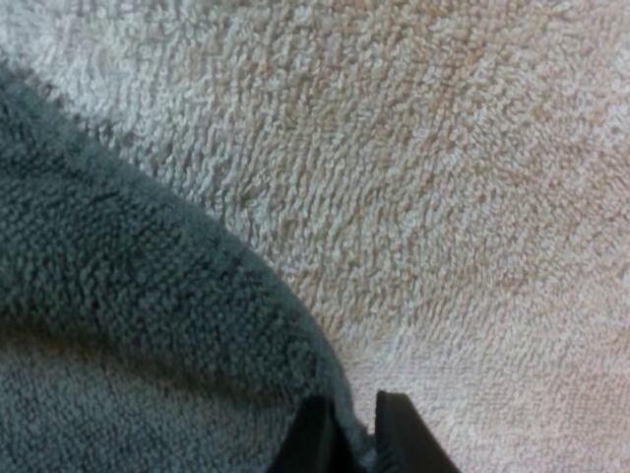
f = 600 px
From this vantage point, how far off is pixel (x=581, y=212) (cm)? about 16.7 centimeters
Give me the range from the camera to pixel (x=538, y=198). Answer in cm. about 16.3 centimeters
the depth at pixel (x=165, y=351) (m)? about 0.142 meters
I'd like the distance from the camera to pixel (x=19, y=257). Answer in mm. about 131 millimeters
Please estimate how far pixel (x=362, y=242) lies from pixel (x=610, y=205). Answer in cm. about 7.1 centimeters
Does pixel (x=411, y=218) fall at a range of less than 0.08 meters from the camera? no
